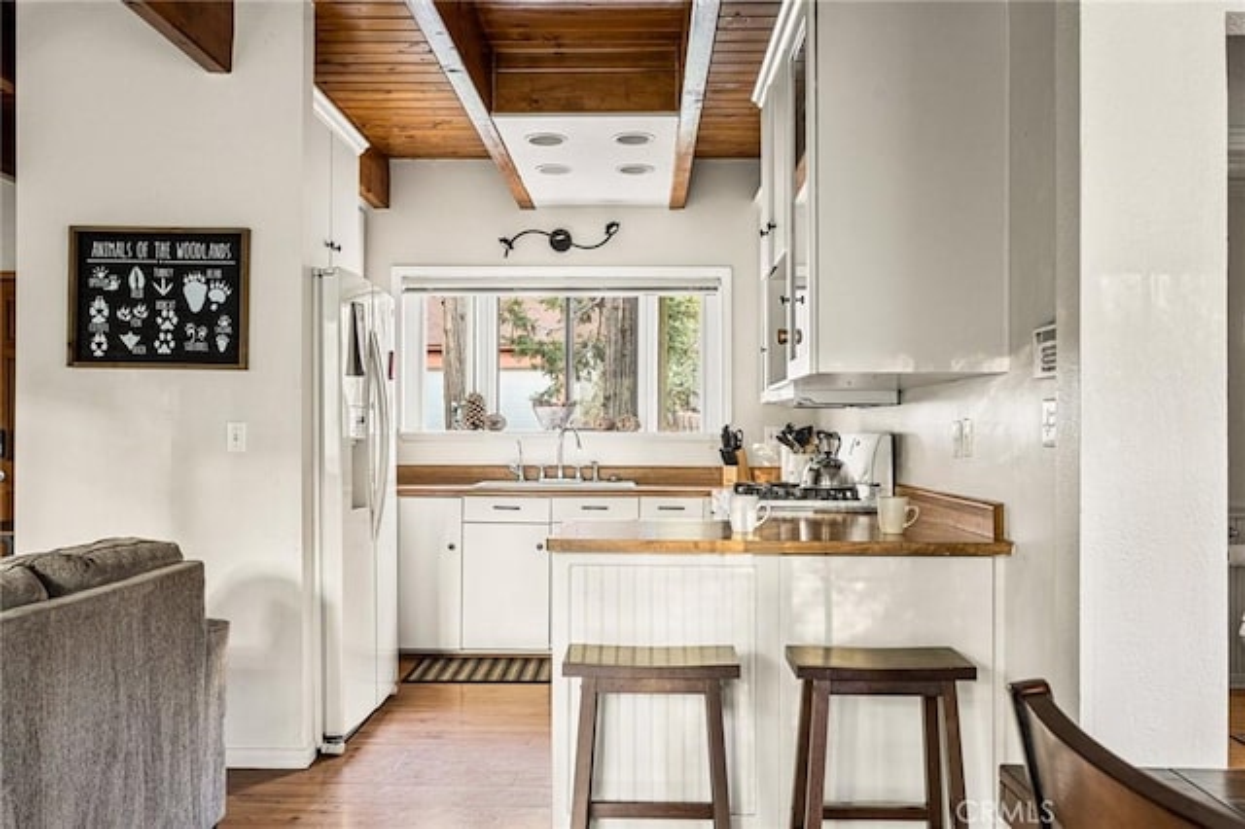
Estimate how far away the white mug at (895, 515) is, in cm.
294.5
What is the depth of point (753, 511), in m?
2.840
